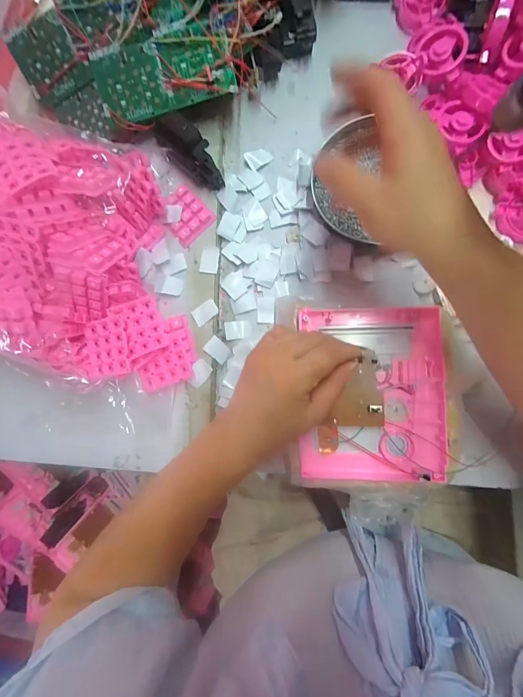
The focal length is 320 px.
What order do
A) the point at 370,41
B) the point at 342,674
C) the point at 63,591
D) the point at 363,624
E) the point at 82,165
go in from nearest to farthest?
the point at 342,674 < the point at 363,624 < the point at 63,591 < the point at 82,165 < the point at 370,41

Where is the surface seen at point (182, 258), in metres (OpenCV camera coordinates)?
(-0.092, -0.104, 0.368)

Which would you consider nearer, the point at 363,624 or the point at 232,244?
the point at 363,624

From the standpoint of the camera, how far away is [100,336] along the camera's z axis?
0.33 m

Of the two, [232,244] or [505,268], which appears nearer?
[505,268]

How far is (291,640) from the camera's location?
0.20 m

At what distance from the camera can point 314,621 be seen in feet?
0.68

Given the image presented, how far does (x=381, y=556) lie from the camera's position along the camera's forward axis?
0.27 meters

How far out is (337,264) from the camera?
35.2 centimetres

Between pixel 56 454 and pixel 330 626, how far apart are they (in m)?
0.34

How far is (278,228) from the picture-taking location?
14.41 inches

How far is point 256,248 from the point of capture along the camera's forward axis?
0.36 meters

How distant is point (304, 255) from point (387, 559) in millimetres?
297

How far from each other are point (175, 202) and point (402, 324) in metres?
0.28

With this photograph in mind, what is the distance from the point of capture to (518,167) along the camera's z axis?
1.049ft

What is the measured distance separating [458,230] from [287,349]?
5.33 inches

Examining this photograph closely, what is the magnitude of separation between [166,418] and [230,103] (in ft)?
1.23

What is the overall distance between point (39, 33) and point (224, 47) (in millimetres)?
214

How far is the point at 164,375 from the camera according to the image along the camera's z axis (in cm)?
34.8

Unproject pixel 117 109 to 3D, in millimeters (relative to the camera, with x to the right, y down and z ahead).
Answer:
(-155, -257, 343)

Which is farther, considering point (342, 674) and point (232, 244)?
point (232, 244)

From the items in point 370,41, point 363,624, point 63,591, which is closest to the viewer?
point 363,624

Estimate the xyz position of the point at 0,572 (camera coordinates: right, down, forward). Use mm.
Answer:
(-666, 573, 814)
